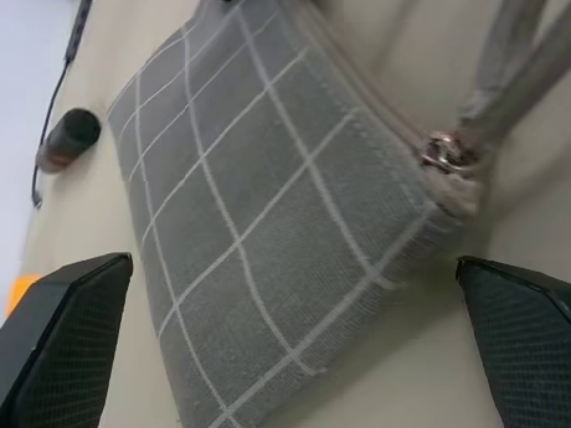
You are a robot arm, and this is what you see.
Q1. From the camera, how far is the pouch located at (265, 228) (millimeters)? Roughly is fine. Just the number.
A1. 133

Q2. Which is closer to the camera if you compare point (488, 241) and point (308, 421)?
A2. point (488, 241)

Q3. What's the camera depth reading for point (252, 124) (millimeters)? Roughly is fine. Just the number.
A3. 149

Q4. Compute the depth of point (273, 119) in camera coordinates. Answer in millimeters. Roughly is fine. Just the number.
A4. 141

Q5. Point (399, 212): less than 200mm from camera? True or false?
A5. True.

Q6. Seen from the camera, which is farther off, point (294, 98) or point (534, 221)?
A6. point (294, 98)

